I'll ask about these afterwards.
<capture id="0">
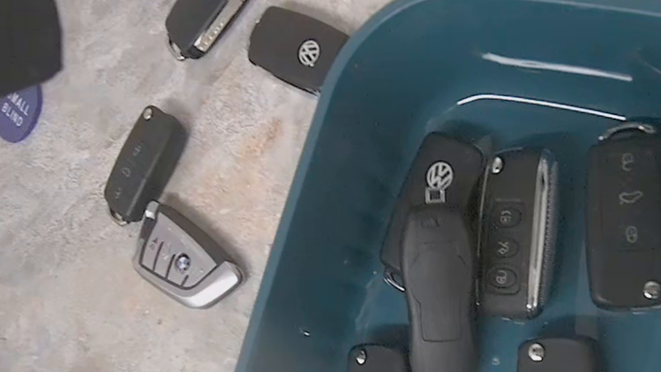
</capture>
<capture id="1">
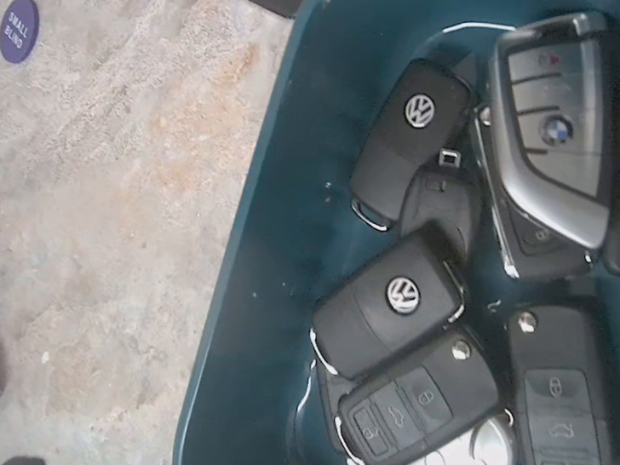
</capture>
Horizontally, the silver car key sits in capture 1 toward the right.
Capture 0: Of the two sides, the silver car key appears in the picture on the left.
